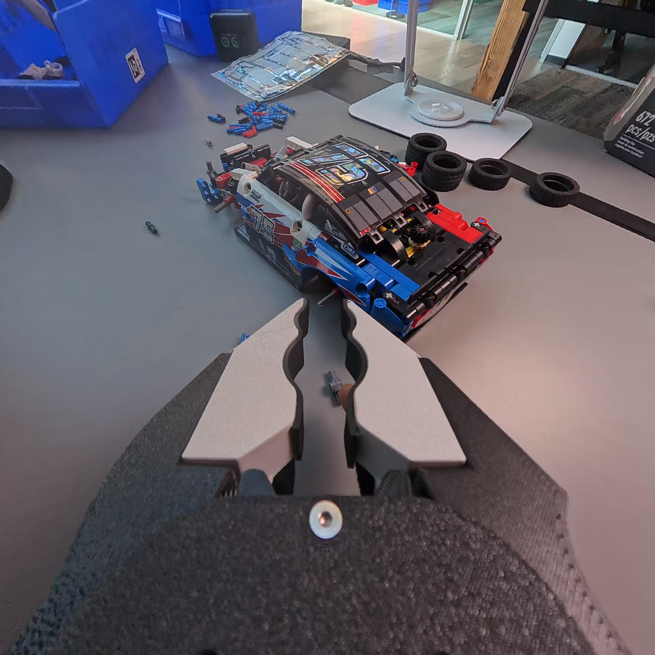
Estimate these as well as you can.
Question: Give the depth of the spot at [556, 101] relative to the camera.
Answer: 2137 millimetres

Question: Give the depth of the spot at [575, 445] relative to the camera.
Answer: 163 millimetres

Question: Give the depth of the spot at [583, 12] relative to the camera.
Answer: 1025 millimetres

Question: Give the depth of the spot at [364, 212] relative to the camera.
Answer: 178 millimetres

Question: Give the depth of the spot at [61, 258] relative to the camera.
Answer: 239 millimetres

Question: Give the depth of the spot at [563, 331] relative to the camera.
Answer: 205 millimetres

